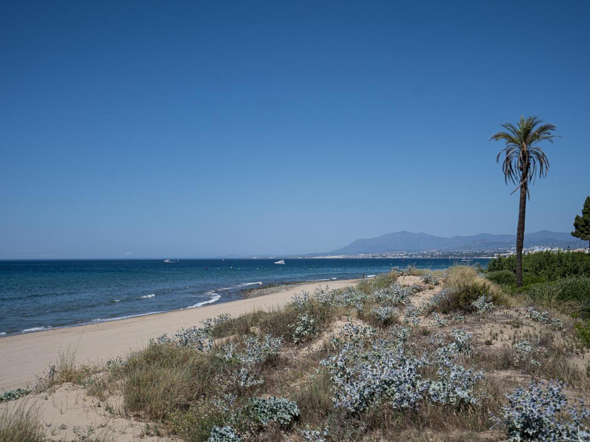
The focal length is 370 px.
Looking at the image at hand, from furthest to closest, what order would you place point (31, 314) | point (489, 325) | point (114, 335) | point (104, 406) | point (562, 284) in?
point (31, 314) > point (114, 335) > point (562, 284) > point (489, 325) > point (104, 406)

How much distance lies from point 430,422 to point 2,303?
3216cm

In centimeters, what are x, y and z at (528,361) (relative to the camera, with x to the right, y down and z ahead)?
(368, 221, 582)

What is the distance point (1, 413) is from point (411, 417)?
600 centimetres

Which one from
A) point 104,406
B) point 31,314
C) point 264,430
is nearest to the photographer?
point 264,430

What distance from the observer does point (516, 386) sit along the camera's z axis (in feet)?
16.3

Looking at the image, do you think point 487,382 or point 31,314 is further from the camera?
point 31,314

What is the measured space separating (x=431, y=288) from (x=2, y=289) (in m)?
40.8

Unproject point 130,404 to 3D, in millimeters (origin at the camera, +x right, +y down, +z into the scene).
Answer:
(-2481, 2779, 5468)

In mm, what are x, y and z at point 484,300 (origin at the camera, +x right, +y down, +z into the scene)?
(5406, 2290, 10559)

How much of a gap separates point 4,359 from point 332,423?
13.2 meters

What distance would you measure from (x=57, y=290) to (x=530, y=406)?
4073 centimetres

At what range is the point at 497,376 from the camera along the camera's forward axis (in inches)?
217

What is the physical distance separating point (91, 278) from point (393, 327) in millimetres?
54223

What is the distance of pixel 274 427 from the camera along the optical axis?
4.54 metres

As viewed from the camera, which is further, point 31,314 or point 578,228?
point 578,228

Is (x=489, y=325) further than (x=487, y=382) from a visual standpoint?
Yes

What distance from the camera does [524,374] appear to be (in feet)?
18.4

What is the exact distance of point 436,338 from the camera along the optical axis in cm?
715

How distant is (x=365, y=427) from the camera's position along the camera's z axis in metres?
4.30

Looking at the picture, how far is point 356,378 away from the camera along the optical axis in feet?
17.3

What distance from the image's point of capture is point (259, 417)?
460 centimetres

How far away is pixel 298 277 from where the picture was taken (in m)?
56.4
